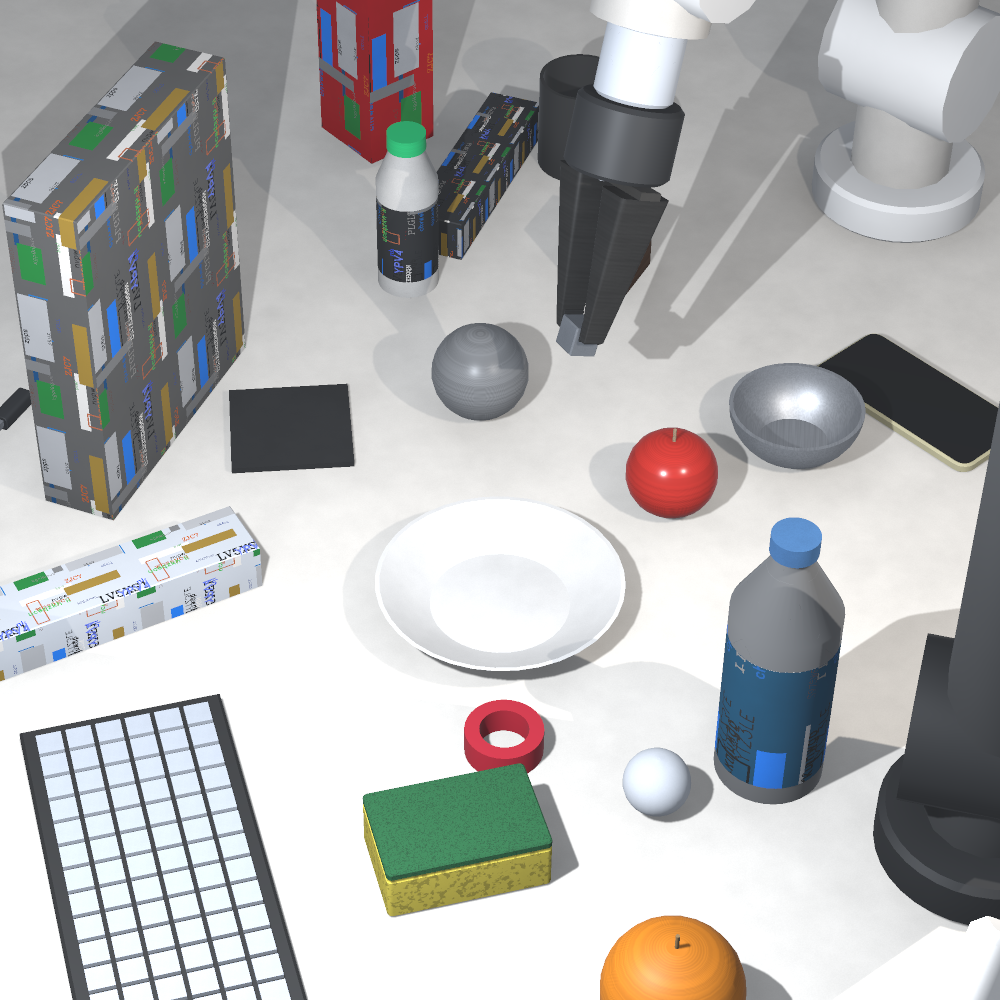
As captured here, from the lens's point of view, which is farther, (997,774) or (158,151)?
(158,151)

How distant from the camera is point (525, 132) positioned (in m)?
2.088

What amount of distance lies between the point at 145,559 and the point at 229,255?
269 millimetres

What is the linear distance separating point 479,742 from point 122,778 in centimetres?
22.5

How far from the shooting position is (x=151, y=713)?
162.1cm

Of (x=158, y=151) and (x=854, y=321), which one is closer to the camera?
(x=158, y=151)

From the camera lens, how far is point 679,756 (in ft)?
5.158

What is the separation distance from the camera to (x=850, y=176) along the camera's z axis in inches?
80.21

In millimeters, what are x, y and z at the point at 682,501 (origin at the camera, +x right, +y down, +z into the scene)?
(127, 1, 1750)

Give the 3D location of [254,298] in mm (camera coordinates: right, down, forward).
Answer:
(-191, -157, 1966)

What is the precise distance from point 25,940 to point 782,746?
47.2 centimetres

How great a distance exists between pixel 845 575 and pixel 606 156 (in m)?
0.336

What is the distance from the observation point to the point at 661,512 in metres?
1.760

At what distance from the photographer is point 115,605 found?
166.9 cm

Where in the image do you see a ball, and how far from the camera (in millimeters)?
(480, 371), 1811 millimeters

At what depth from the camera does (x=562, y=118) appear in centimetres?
204.8

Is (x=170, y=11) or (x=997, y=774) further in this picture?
(x=170, y=11)

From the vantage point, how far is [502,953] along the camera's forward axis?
1500 millimetres
